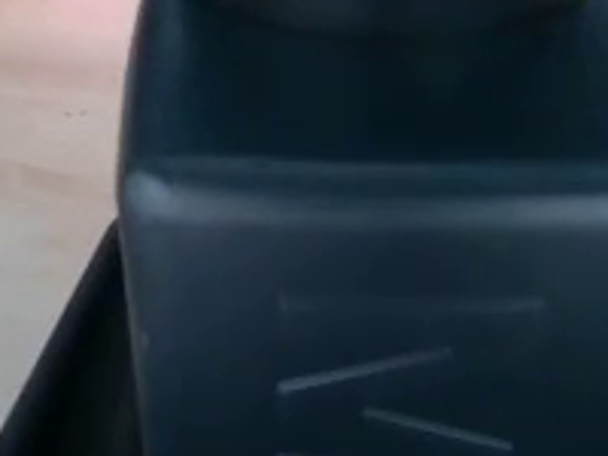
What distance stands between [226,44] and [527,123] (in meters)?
0.02

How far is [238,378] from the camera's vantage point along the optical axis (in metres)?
0.07

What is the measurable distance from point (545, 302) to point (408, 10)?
0.070 ft

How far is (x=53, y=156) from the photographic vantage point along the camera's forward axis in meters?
0.43

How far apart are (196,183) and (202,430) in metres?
0.02

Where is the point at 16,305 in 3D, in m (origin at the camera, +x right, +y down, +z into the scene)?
(-0.102, 0.028, 0.349)

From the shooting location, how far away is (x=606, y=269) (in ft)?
0.21

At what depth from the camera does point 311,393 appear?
6.8 centimetres

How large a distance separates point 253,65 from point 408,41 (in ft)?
0.04

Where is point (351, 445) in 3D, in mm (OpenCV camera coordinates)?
(3, 16, 71)

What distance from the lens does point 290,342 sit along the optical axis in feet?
0.21

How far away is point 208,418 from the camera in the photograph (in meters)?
0.07

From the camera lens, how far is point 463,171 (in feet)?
0.20

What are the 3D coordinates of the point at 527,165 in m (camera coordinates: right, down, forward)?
(0.014, -0.004, 0.061)

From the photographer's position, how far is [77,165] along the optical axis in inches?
16.80

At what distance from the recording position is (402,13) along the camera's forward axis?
0.07m

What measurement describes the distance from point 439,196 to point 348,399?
0.02 meters
